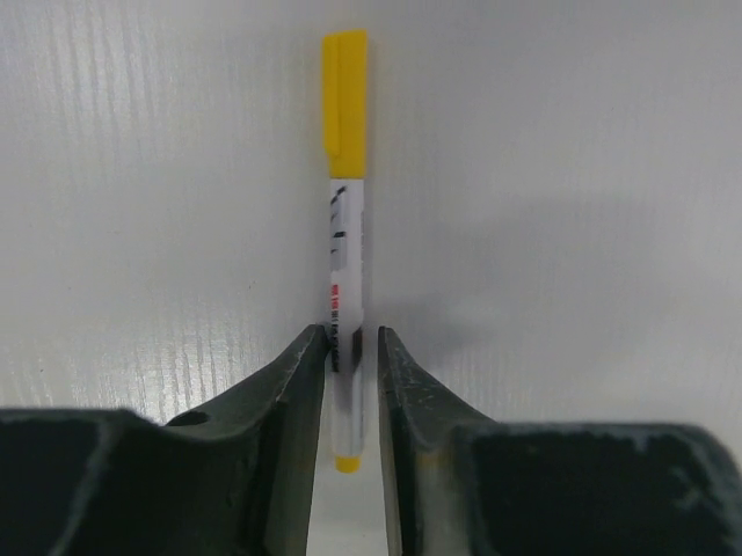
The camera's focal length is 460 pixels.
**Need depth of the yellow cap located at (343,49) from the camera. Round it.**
The depth is 13 cm.

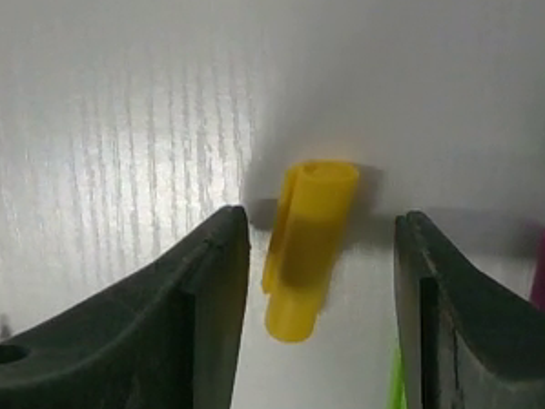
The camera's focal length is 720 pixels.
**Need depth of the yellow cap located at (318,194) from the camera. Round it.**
The depth is 14 cm.

